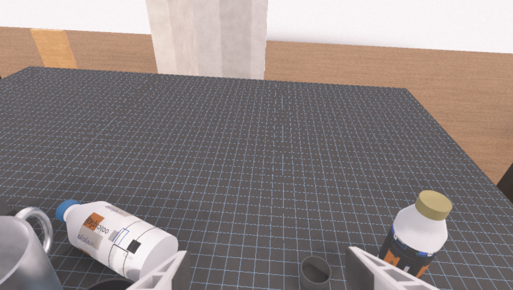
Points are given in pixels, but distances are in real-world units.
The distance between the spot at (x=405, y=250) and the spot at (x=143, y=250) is 284 mm.
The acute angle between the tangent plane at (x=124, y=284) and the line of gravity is 4 deg.
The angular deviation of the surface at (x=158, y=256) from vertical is 0 deg.
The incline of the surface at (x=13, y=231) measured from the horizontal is 87 deg.
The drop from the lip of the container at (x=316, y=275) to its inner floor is 18 mm.
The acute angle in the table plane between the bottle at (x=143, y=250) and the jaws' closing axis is 29 deg.
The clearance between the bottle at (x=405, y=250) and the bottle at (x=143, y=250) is 251 mm.
